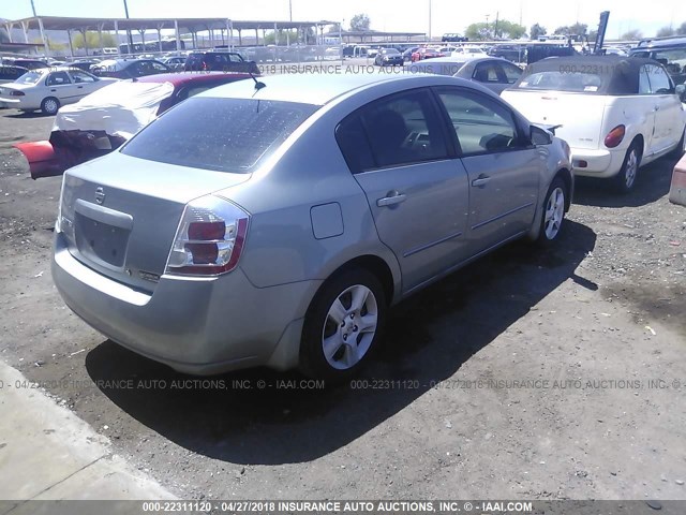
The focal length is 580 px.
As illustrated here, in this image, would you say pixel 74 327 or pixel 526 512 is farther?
pixel 74 327

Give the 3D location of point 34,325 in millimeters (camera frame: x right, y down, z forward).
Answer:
(-2299, 508, 4352)

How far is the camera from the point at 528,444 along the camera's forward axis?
300 centimetres

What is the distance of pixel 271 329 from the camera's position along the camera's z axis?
118 inches

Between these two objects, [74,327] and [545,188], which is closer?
[74,327]

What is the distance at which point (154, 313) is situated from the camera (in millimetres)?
2871

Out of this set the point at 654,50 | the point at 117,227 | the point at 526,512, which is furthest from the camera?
the point at 654,50

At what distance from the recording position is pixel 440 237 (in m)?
4.00

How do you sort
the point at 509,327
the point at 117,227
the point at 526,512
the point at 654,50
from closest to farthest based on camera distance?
the point at 526,512, the point at 117,227, the point at 509,327, the point at 654,50

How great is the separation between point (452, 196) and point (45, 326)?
312 cm

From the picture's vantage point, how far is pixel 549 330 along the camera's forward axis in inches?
163

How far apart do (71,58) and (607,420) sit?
163 feet

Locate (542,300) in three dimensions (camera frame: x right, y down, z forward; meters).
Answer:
(1.58, 0.34, 4.61)

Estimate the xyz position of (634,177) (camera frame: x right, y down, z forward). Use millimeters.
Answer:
(3770, -1034, 7555)

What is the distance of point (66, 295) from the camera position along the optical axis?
3.43m

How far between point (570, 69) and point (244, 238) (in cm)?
658

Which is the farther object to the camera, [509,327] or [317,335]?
[509,327]

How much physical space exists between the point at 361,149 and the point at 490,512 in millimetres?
2069

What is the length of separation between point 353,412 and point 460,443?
2.02 feet

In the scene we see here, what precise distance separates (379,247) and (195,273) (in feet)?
3.78

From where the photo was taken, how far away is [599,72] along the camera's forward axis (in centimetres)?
744

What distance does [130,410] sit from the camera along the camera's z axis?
3330 millimetres

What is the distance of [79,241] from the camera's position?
3.38 m
